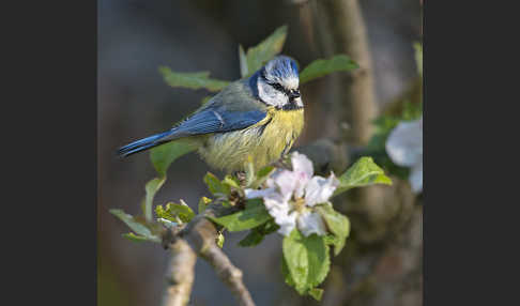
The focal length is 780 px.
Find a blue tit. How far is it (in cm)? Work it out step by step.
Location: (242, 120)
Opposite edges: (120, 154), (300, 96)
Size in pixels = sqrt((300 - 120)^2 + (154 - 96)^2) = 189 px
Real size: about 11.4 cm
Distance from the camera = focal length * real size / size in pixels = 780 * 11.4 / 189 = 47.0 cm
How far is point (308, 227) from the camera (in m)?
0.345
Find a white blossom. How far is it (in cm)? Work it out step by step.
Location: (296, 197)
Opposite edges: (288, 234), (299, 153)
Size in pixels = sqrt((299 - 288)^2 + (234 - 153)^2) = 82 px
Real size: about 3.7 cm
Distance from the camera = focal length * real size / size in pixels = 780 * 3.7 / 82 = 35.2 cm
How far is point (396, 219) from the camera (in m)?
0.618
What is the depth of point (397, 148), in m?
0.525
